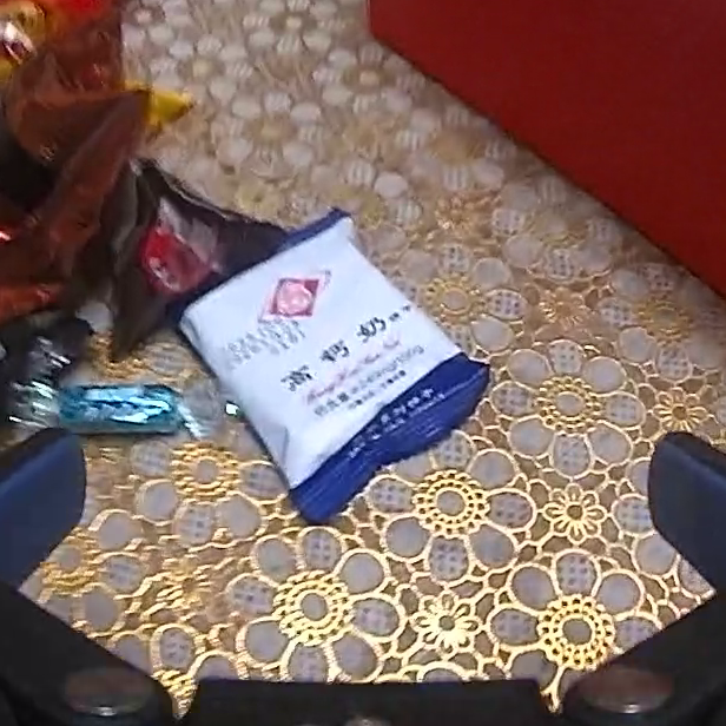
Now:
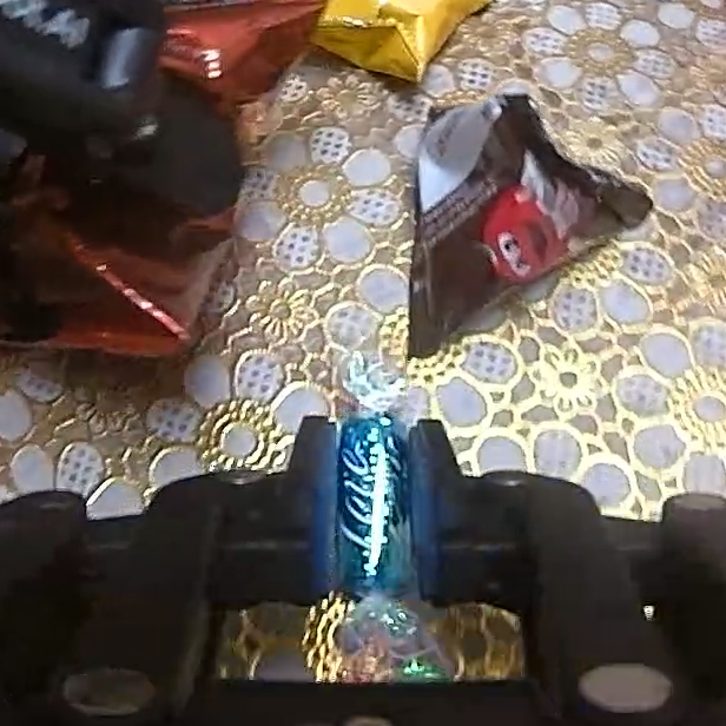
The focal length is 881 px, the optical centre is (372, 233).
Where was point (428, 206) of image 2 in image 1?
[117, 251]
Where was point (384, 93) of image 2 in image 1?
hidden
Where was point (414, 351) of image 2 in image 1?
[113, 357]
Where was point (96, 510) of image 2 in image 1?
out of view
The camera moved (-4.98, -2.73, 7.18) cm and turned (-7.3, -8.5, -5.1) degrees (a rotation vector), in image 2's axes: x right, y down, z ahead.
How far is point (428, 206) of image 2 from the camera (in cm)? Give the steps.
Same point in image 1: (117, 251)
Lens distortion: too large to triangulate
Depth by eye ≈ 19.5 cm
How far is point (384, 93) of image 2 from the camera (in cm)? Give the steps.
Same point in image 1: hidden, so can't triangulate
Depth by eye ≈ 23.7 cm
